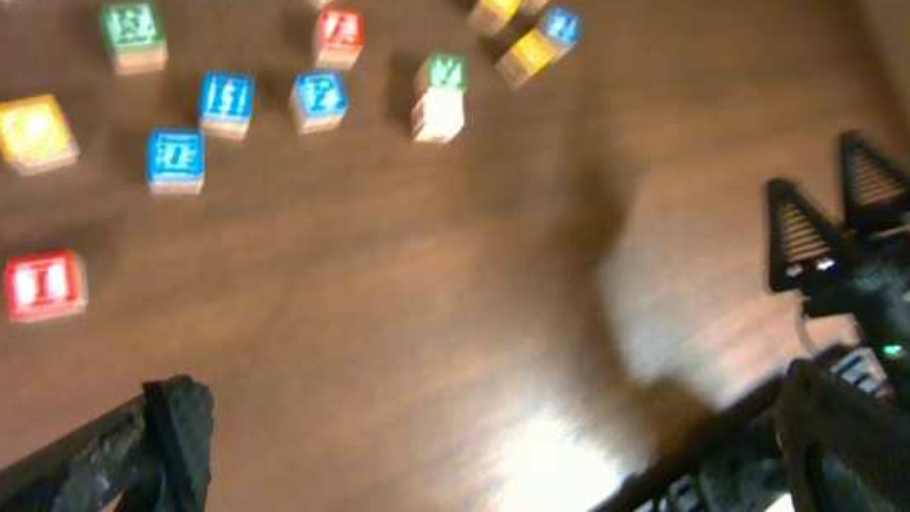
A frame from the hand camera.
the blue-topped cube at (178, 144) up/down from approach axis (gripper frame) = Down: 4 centimeters
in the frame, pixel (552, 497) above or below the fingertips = Below
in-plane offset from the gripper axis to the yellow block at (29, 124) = Left: 26 centimeters, down: 2 centimeters
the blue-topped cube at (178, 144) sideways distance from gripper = Left: 19 centimeters
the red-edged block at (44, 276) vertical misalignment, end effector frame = Down: 9 centimeters
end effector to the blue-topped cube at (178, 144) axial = 26 centimeters
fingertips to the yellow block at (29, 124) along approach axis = 23 centimeters
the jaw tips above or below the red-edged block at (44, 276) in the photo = Below
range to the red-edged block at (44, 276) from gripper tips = 32 centimeters
